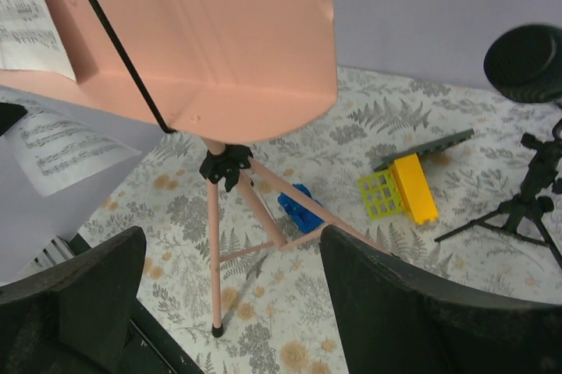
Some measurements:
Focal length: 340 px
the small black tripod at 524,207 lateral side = right
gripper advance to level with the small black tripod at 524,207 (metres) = 0.165
